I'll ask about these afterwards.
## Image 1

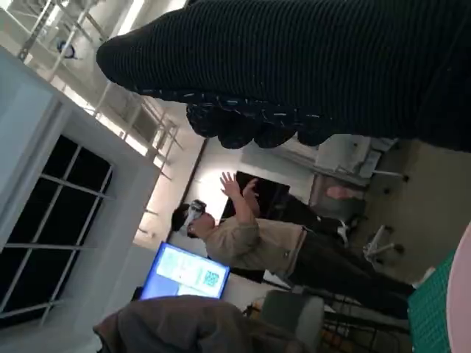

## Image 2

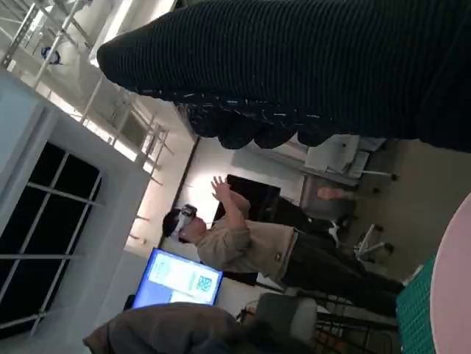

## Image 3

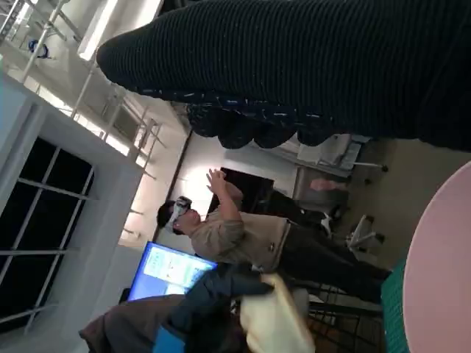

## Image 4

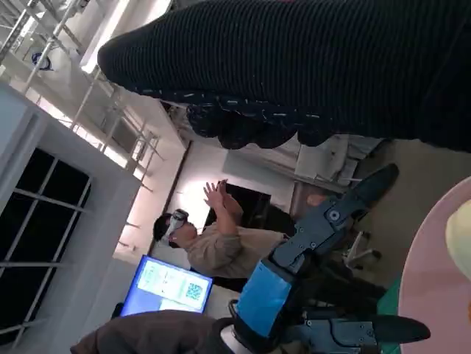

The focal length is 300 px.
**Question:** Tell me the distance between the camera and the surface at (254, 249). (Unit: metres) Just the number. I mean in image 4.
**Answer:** 1.35

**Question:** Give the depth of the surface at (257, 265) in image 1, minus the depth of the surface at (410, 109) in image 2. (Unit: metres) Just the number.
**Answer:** 1.40

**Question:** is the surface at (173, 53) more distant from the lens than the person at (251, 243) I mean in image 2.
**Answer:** no

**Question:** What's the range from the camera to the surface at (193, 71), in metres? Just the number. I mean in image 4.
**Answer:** 0.09

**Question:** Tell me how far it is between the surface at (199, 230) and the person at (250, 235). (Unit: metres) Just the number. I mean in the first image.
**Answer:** 0.30

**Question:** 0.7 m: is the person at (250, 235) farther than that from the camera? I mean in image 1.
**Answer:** yes

